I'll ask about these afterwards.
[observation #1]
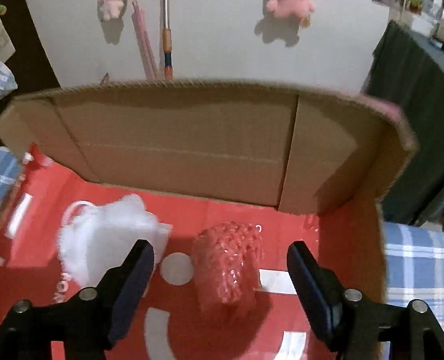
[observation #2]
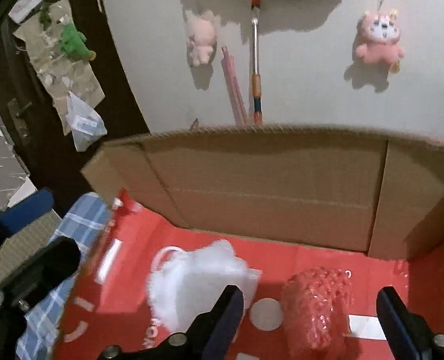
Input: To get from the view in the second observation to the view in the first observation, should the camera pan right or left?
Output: Right
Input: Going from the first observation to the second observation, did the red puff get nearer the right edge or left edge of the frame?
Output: Right edge
